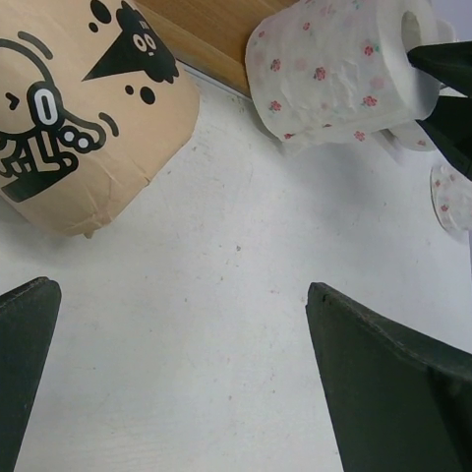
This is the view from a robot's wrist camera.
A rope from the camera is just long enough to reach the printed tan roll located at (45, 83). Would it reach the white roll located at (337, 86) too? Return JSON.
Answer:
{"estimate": "no"}
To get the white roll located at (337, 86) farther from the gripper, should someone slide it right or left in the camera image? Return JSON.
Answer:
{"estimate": "right"}
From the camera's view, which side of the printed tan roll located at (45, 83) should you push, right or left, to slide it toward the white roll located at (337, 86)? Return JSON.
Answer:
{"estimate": "left"}
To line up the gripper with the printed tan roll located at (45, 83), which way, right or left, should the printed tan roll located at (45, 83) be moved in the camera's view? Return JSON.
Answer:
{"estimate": "right"}
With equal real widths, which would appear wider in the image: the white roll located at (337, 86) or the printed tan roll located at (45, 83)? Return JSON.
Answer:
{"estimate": "the printed tan roll"}
